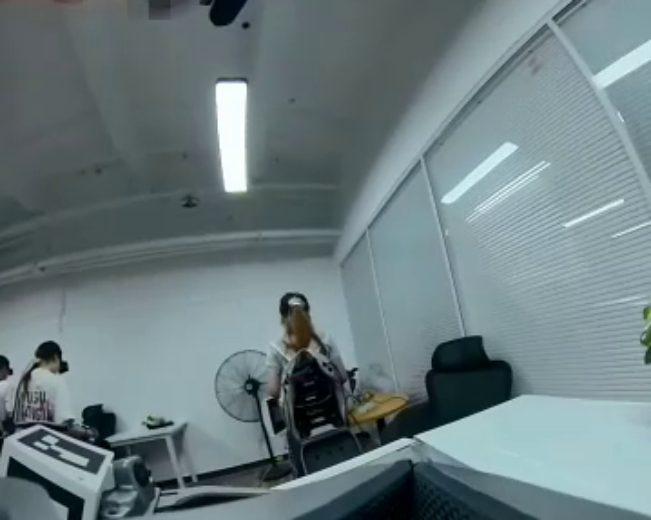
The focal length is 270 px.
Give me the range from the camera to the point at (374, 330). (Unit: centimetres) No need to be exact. 292
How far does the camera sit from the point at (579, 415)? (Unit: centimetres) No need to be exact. 23
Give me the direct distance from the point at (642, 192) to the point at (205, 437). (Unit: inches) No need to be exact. 183
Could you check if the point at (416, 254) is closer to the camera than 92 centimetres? No
